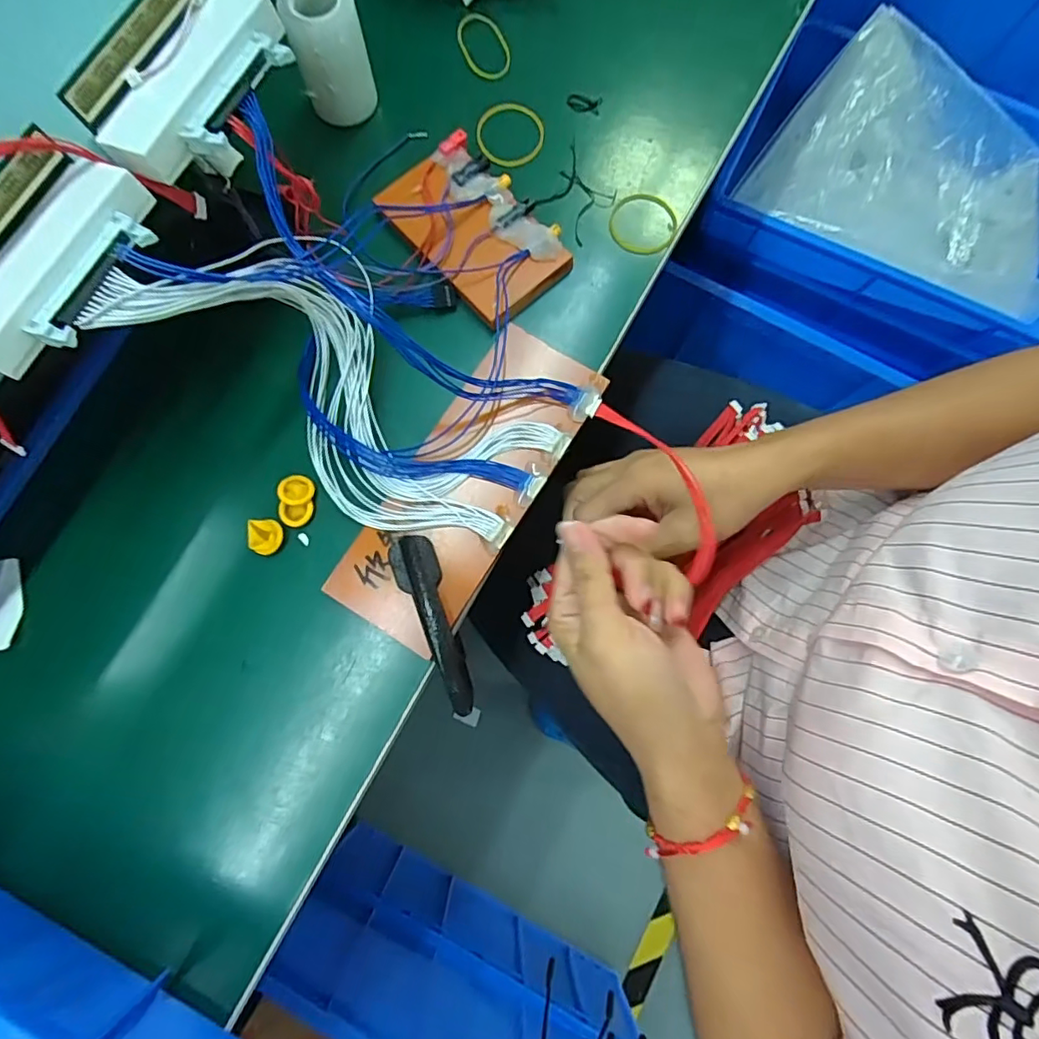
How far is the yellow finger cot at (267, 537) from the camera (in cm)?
32.7
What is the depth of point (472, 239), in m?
0.355
